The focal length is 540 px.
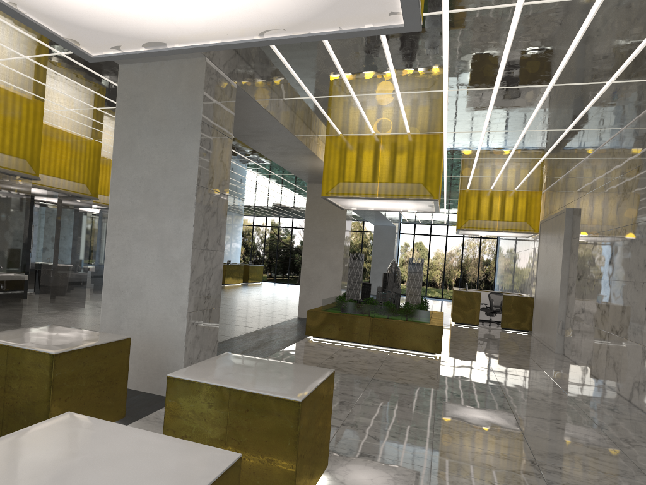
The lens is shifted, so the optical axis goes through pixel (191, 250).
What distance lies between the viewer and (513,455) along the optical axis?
702 centimetres

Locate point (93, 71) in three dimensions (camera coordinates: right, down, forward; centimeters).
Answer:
(-207, -376, 1132)

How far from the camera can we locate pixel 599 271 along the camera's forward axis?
44.4 feet

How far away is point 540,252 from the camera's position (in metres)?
21.0

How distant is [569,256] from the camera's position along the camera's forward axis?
55.2ft

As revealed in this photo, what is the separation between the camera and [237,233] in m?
48.5

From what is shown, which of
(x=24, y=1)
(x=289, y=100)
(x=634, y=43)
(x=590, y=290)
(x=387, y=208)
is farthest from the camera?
(x=387, y=208)

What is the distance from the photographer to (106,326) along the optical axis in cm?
903

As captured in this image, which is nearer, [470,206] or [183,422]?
[183,422]

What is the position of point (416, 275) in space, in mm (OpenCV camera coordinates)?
(7052, 785, 16967)

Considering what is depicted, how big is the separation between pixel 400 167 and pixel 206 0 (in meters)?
12.0

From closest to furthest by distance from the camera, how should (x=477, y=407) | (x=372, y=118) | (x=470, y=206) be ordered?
(x=477, y=407) → (x=372, y=118) → (x=470, y=206)

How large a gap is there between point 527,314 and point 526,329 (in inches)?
24.8

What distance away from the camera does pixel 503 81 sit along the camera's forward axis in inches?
392

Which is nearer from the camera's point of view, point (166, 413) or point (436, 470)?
point (166, 413)

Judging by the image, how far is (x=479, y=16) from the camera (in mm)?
7519

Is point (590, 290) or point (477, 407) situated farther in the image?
point (590, 290)

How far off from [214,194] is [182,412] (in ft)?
15.6

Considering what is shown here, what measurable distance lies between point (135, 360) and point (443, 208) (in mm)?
27567

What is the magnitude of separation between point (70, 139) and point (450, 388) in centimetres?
1309

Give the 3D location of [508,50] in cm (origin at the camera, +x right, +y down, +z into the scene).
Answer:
(512, -323, 871)

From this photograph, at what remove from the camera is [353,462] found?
632cm

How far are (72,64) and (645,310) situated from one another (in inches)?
477
